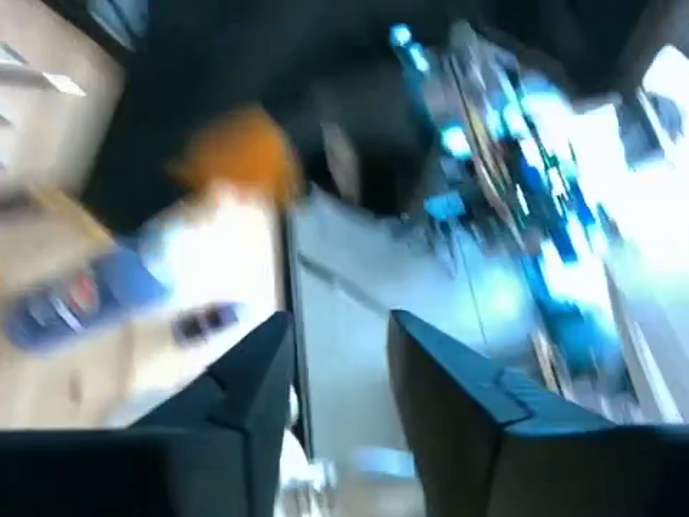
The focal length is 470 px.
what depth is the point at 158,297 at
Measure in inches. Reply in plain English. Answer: Roughly 10.9in.
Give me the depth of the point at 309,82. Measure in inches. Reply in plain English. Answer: That's 4.6in.
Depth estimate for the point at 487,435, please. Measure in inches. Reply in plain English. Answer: That's 2.5in.
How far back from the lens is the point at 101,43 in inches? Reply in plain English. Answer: The depth is 19.0in.
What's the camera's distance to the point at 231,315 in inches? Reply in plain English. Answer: Somewhere near 16.5in.
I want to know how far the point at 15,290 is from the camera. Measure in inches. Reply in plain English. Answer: The camera is 12.9in from the point at 15,290.
